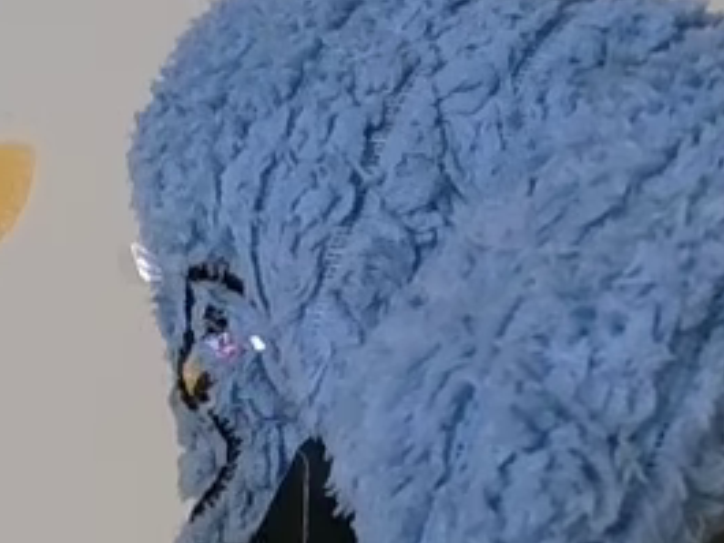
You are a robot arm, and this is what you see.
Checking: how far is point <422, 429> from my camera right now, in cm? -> 8.3cm
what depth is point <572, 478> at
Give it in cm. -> 7.8cm
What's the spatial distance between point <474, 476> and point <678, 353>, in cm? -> 1.9cm
